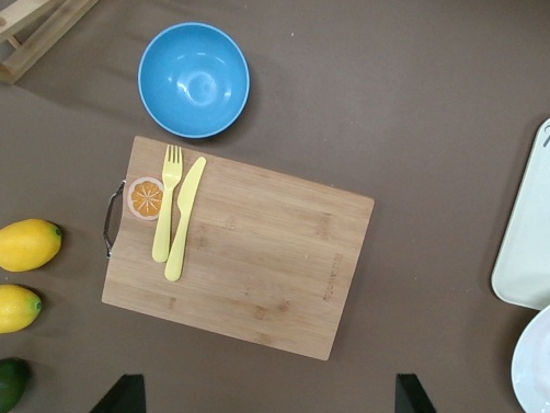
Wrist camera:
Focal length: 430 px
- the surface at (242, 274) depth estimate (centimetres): 58.2
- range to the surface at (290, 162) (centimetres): 57.5
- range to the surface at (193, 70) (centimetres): 55.7
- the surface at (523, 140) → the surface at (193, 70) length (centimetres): 44.5
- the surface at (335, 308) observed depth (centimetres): 57.8
